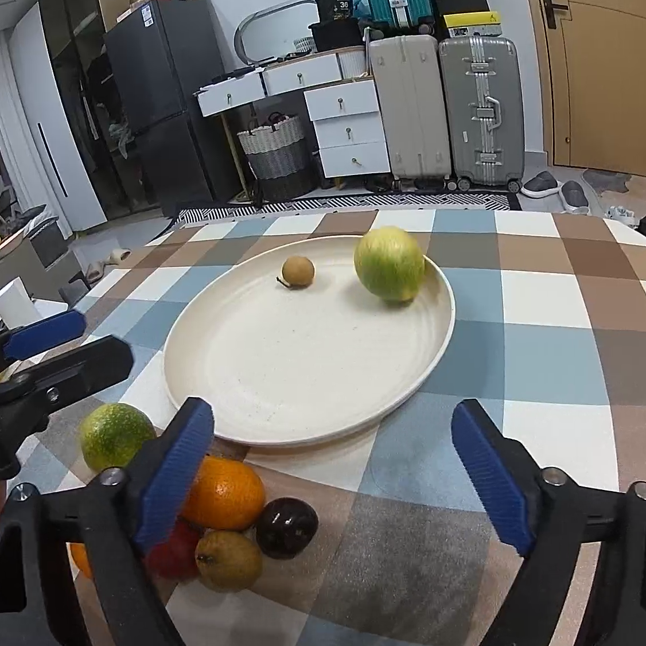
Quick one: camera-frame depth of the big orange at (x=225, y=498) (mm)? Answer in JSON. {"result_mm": 137}
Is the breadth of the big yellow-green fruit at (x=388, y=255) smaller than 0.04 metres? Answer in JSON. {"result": false}
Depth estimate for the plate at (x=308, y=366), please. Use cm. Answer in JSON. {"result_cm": 23.7}
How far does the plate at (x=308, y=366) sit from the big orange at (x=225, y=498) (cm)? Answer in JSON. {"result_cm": 11.5}
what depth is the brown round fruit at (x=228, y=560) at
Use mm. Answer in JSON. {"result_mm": 116}
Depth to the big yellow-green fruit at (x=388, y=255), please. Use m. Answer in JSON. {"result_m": 0.241}
